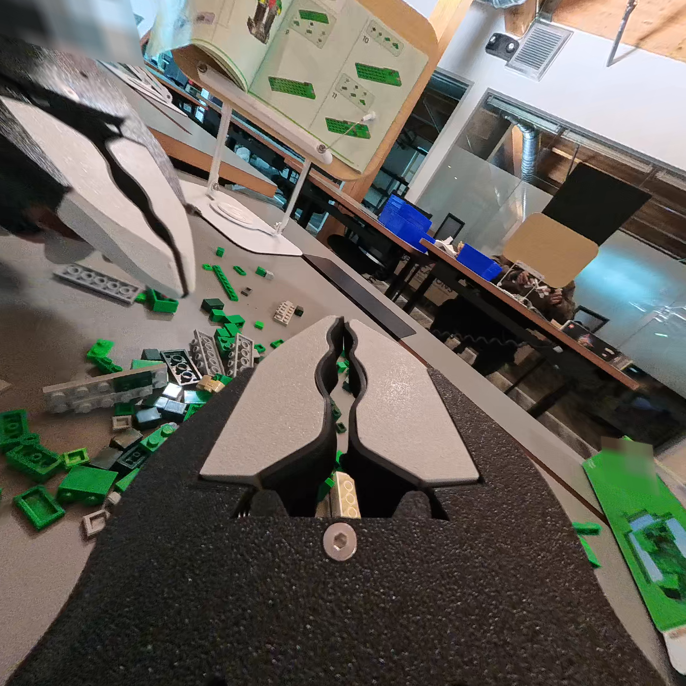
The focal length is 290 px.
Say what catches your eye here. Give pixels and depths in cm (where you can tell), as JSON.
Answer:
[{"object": "instruction booklet", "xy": [319, 70], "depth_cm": 40.5}, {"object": "white stand", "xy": [245, 219], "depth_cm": 50.2}, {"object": "green brick", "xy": [161, 302]}]

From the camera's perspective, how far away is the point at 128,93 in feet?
2.184

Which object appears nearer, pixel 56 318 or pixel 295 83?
pixel 56 318

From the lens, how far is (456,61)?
3260 mm

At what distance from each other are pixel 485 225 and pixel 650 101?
1551 millimetres

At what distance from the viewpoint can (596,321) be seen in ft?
6.888

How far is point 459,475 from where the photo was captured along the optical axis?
0.210 ft

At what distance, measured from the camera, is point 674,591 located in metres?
0.247

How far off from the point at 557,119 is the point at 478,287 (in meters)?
2.707

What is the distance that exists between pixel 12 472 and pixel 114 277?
151mm

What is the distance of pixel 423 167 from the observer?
11.863 ft

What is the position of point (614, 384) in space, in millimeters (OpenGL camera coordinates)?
(1344, -206, -1425)

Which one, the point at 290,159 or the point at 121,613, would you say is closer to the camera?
the point at 121,613

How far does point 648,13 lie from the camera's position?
2.464 m

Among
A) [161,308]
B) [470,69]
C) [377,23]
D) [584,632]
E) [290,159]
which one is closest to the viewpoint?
[584,632]

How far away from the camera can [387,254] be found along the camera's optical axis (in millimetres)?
1823

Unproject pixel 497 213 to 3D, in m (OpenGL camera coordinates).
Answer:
(1.818, 1.528, -3.386)

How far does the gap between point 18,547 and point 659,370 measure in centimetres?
425.7
